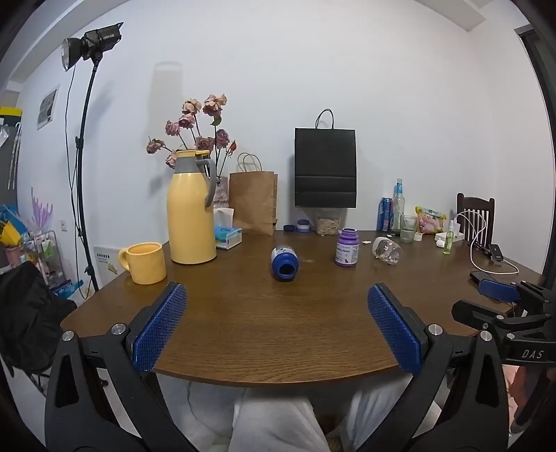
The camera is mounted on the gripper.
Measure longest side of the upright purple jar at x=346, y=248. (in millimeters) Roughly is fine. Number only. 107
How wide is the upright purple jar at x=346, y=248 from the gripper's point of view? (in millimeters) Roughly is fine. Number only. 63
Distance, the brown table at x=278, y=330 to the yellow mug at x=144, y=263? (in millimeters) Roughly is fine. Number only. 316
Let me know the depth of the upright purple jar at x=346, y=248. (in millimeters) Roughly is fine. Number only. 545
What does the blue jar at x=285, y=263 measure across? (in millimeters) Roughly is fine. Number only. 64
